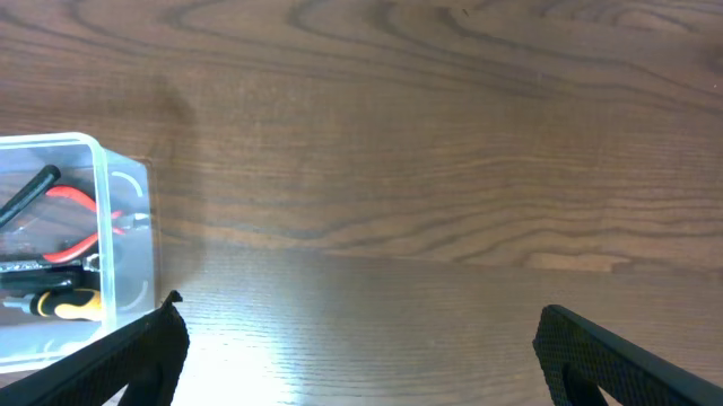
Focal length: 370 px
In the image, the sideways direction away from the container located at x=53, y=223 for the gripper is right.
the on-screen vertical direction for getting the yellow-and-black stubby screwdriver located at x=73, y=303 to the container located at x=53, y=223 is up
From the camera's view, the yellow-and-black stubby screwdriver located at x=73, y=303 is located, with respect to the hand, on the left.
